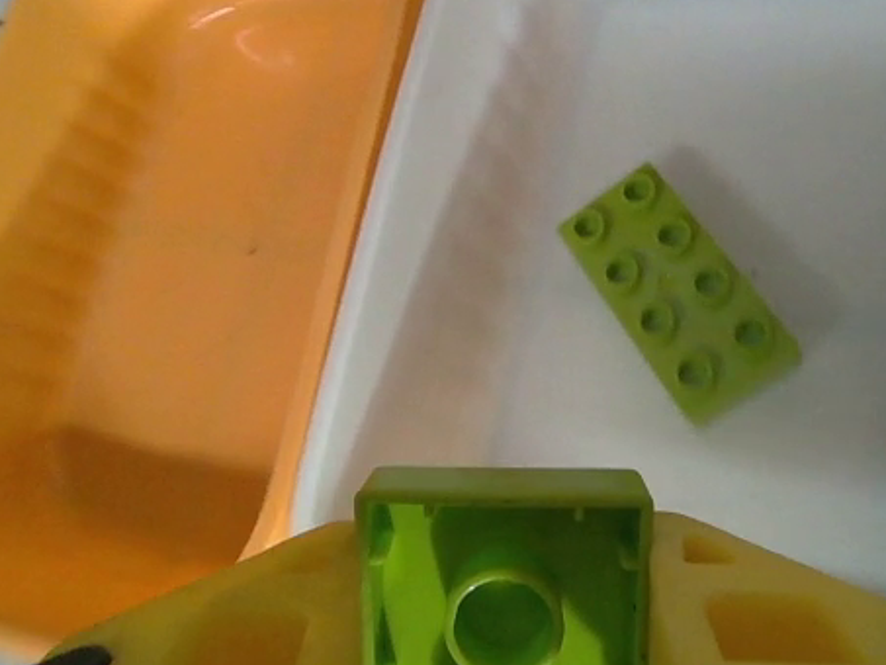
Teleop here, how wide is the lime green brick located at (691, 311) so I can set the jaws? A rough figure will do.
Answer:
3 cm
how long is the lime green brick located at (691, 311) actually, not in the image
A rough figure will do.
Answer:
6 cm
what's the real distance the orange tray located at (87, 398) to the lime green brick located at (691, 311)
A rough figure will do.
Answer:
22 cm
